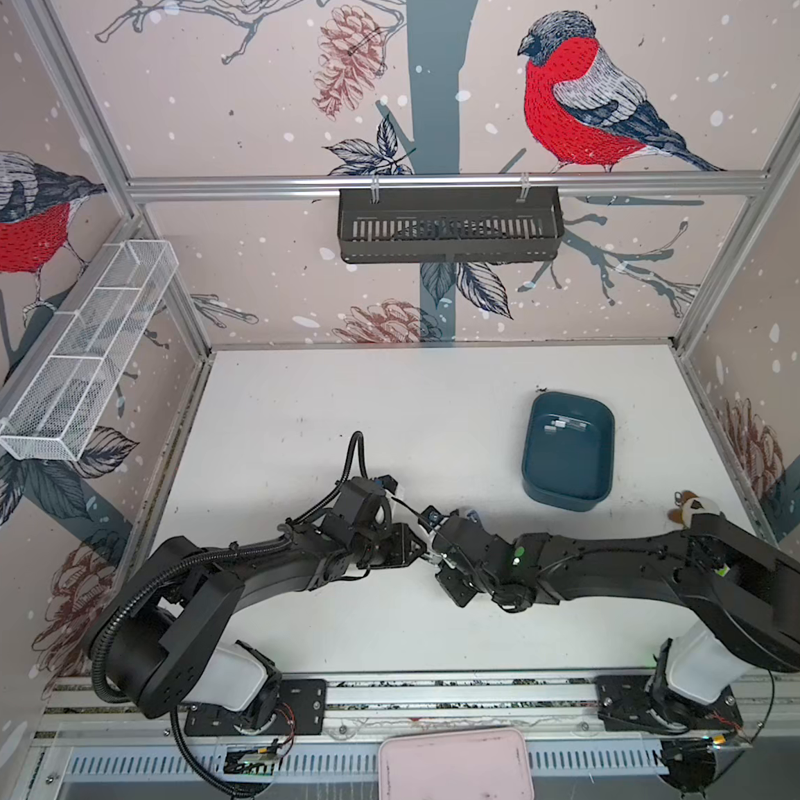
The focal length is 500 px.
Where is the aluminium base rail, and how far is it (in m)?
(585, 725), 0.730 m
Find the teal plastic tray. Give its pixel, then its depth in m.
(568, 439), 1.060 m
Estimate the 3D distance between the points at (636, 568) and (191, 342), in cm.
109.5
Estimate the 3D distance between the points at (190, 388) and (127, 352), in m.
0.438
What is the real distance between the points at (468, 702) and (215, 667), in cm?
41.1
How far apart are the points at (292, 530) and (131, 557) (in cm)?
49.2
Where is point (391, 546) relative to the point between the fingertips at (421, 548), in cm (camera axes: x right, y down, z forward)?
-4.9, -3.2, -9.1
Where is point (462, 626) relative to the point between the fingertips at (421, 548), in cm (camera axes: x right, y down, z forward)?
6.7, 11.1, -5.3
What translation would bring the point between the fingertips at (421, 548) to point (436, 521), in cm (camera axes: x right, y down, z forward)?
2.1, -7.8, -11.7
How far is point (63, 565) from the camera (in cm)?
80.6
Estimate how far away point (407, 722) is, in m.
0.739
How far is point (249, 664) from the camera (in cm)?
61.2
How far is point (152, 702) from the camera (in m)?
0.422
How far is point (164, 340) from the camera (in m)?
1.130
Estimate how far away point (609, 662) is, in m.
0.796
